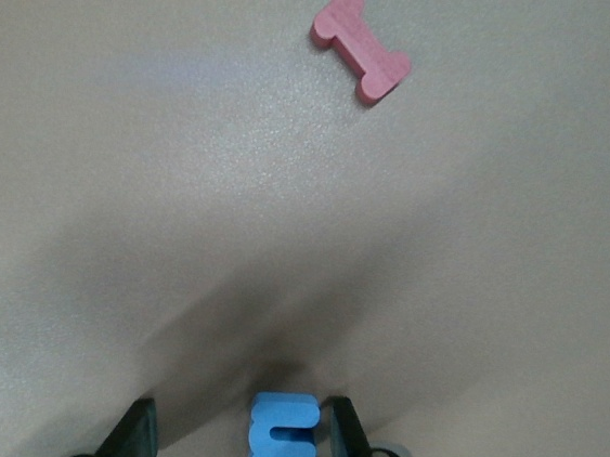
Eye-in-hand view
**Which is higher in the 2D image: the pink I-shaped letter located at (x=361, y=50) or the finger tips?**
The pink I-shaped letter located at (x=361, y=50) is higher in the 2D image.

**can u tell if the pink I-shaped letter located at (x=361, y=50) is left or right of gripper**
The answer is right.

